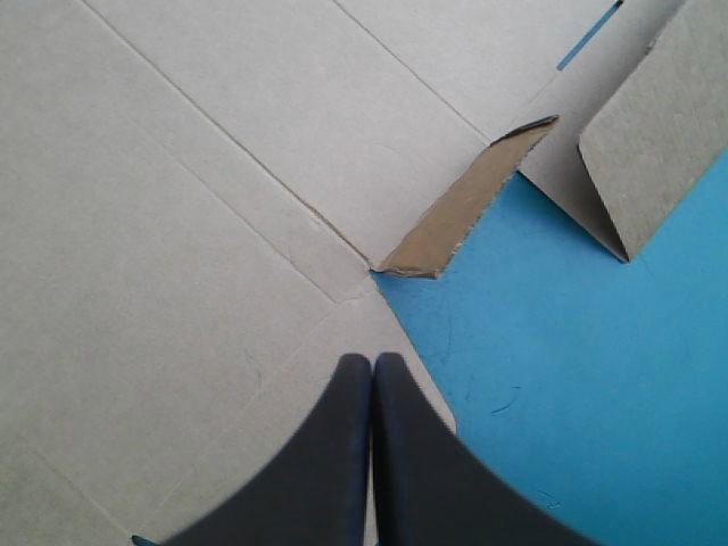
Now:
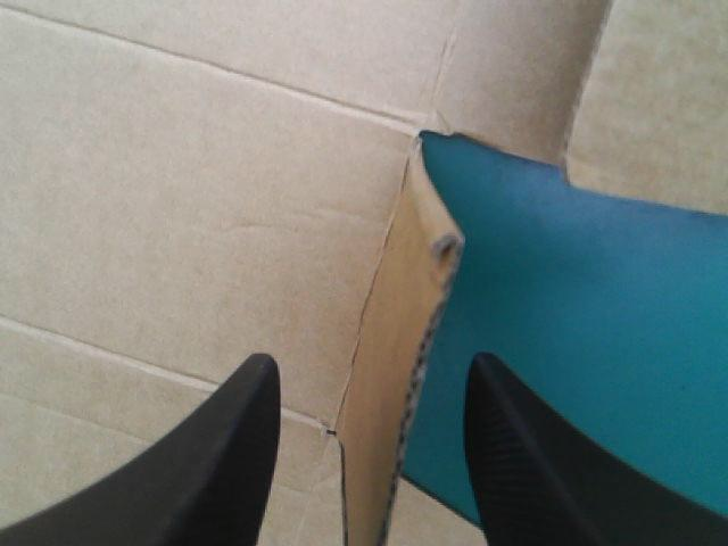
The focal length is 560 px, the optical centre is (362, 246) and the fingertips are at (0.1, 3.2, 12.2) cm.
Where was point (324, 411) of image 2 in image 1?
[375, 257]
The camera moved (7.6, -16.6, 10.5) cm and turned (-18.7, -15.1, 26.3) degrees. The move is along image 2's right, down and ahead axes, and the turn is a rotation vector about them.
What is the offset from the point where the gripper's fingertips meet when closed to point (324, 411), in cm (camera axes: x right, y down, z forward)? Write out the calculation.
Match in image 1: (375, 257)
Lens distortion: small
With the camera's turn undone = (375, 257) rotated by (18.7, 15.1, -26.3) degrees = (487, 27)
Disparity in y = 27 - 411 = -384 px
Pixels from centre = 27 - 246 = -219 px
Depth = (focal length * move down - pixels from centre * move ahead) / disparity = (560 * (-16.6) - (-219) * 10.5) / (-384) = (-9296 - (-2299.5)) / (-384) = -6996.5 / (-384) = 18.2 cm
Right of the camera = (x - centre x) * depth / focal length = (324 - 362) * 18.2 / 560 = -1.2 cm
Down from the camera = (y - centre y) * depth / focal length = (411 - 246) * 18.2 / 560 = 5.4 cm
Offset = (right, down, depth) - fingertips = (-1.2, 5.4, 18.2) - (0.1, 3.2, 12.2) = (-1.3, 2.2, 6.0) cm
Is that point where the fingertips would close? no
